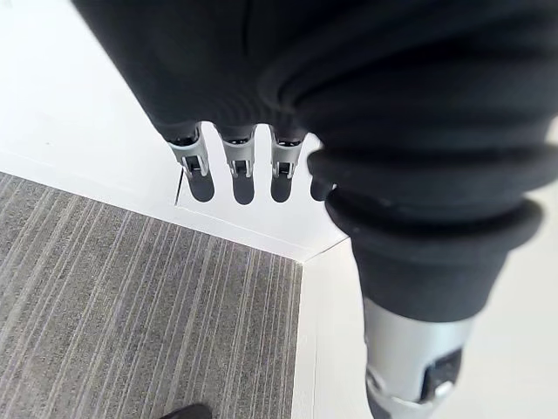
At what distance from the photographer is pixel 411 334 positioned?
0.214 ft

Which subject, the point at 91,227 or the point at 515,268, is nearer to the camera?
the point at 515,268

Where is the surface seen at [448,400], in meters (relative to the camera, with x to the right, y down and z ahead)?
(0.202, 0.230, 0.329)

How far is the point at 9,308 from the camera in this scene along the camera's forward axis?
0.514 meters

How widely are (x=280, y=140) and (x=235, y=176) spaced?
0.163 ft

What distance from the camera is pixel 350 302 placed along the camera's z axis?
55.8cm

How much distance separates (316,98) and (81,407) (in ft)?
2.343

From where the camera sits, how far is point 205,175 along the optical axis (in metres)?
0.152

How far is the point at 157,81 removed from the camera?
72 mm

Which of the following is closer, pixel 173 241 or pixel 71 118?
pixel 71 118

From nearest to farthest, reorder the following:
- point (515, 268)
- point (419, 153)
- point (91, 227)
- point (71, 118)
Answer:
point (419, 153) < point (515, 268) < point (71, 118) < point (91, 227)

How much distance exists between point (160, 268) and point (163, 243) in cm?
6.8

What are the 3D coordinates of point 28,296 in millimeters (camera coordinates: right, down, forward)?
(-527, 165, 536)

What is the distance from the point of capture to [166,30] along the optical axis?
0.058 meters

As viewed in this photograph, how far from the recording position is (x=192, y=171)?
0.148m

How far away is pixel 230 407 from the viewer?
1.981 ft

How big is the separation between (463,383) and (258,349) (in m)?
0.484

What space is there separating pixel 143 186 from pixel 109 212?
0.525ft

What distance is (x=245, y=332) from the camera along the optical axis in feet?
2.258

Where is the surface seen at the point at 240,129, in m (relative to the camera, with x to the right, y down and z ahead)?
(-0.023, -0.043, 0.131)

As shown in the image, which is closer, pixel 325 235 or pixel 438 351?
pixel 438 351

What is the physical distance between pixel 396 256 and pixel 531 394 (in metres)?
0.331

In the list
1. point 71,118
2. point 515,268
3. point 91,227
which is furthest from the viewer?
point 91,227
